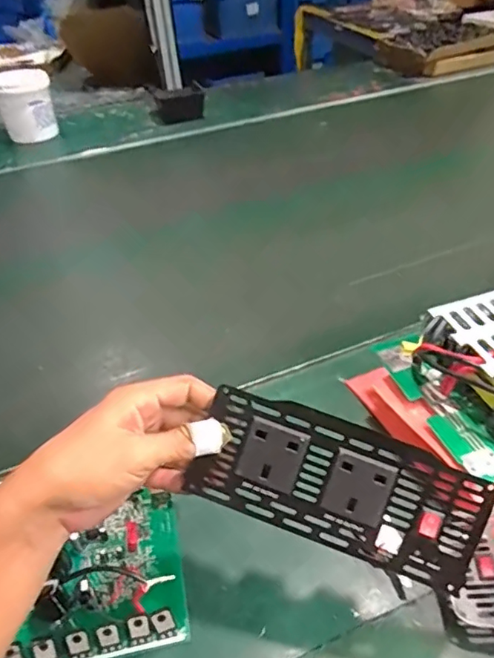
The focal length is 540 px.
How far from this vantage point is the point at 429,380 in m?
0.507

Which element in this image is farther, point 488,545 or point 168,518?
point 168,518

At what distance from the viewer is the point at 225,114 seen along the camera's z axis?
1346 millimetres

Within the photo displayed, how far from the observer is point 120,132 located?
1348 millimetres

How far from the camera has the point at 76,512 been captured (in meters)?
0.320

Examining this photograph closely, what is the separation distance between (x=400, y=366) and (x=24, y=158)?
1.007 m

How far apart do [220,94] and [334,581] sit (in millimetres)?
1175

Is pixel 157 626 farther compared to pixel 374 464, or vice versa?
pixel 157 626

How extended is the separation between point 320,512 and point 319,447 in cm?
4.2

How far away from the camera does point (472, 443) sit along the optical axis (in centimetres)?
44.3

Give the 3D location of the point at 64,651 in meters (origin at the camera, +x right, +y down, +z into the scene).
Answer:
(-0.137, 0.245, 0.388)

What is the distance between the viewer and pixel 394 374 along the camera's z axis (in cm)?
52.0

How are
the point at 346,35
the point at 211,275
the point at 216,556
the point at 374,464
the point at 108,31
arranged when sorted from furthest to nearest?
1. the point at 346,35
2. the point at 108,31
3. the point at 211,275
4. the point at 216,556
5. the point at 374,464

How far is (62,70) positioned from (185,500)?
1550 millimetres

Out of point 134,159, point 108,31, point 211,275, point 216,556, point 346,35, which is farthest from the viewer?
point 346,35

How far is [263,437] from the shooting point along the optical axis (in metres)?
0.347

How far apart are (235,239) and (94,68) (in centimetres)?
128.6

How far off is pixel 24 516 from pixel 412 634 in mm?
293

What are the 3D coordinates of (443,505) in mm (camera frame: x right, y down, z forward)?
(126, 114, 327)

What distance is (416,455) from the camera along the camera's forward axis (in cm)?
33.6

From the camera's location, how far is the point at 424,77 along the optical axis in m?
1.433

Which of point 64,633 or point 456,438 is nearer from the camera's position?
point 64,633

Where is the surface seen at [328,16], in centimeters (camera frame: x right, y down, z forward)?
(30.2, -110.6, 204.0)
